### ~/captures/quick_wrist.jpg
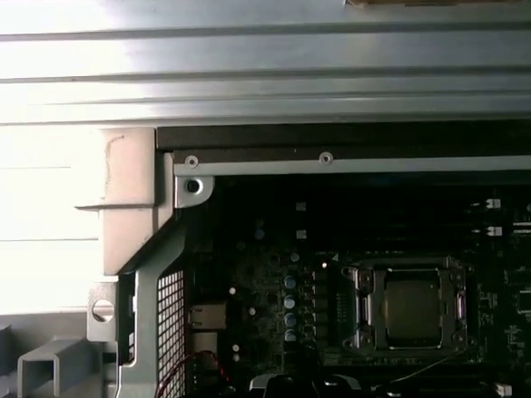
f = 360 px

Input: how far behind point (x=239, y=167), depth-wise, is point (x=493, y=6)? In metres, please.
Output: 0.173 meters.
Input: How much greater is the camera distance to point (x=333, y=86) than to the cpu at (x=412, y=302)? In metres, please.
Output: 0.045 meters.
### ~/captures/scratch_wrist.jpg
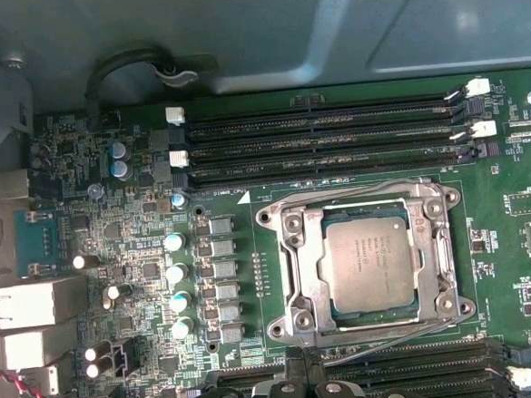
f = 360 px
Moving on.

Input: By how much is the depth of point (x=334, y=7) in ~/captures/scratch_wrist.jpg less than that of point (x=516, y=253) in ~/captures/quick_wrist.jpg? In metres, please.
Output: 0.144 meters.
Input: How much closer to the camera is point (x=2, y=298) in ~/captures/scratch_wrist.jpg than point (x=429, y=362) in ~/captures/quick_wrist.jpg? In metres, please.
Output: 0.118 meters.
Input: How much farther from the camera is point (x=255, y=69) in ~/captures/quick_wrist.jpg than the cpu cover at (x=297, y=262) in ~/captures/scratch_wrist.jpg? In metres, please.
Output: 0.142 meters.
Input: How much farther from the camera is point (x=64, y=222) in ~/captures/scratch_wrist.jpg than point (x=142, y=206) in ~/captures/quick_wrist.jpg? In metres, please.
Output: 0.042 meters.
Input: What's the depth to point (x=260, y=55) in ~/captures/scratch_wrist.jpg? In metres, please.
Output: 0.160 meters.
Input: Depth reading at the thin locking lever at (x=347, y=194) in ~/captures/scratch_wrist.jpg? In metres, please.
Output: 0.176 meters.
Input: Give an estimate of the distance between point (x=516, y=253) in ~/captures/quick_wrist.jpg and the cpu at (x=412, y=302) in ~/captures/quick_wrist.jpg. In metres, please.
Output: 0.092 meters.
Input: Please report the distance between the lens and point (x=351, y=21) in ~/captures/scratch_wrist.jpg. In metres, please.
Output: 0.133 meters.
